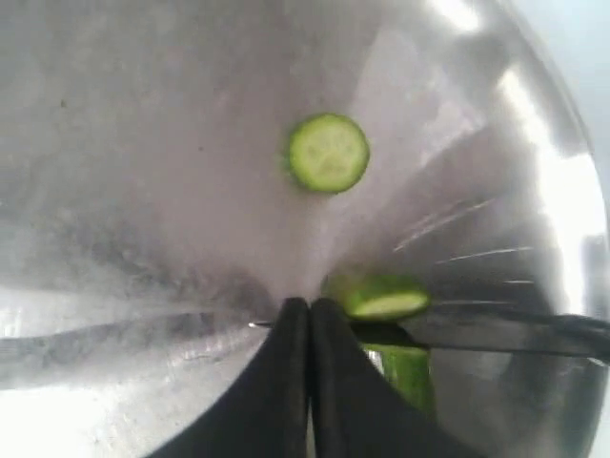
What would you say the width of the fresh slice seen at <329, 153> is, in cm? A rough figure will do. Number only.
3
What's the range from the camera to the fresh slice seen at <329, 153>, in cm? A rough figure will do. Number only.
15
